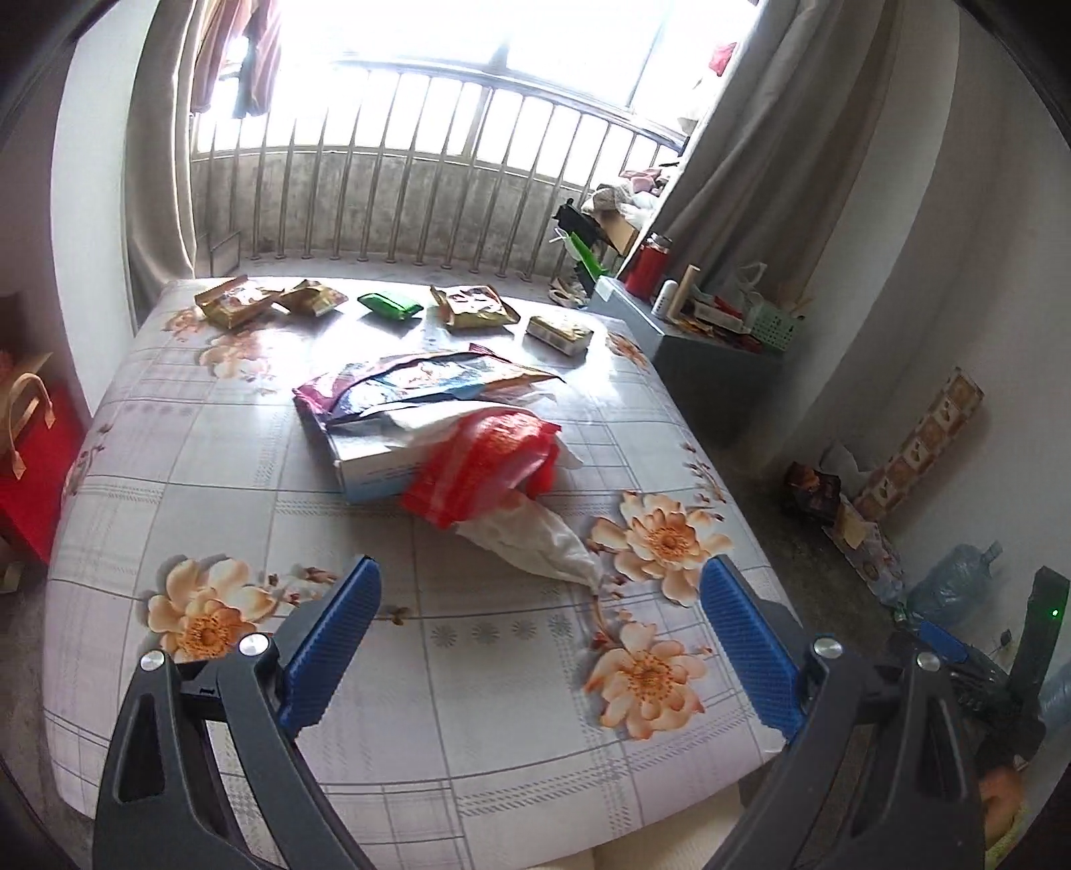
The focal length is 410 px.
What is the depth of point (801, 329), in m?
1.17
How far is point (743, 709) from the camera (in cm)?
22.6
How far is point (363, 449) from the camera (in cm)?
24.1
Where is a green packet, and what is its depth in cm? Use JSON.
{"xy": [395, 306], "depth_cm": 46.4}
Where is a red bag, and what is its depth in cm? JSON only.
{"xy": [496, 451], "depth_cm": 24.4}
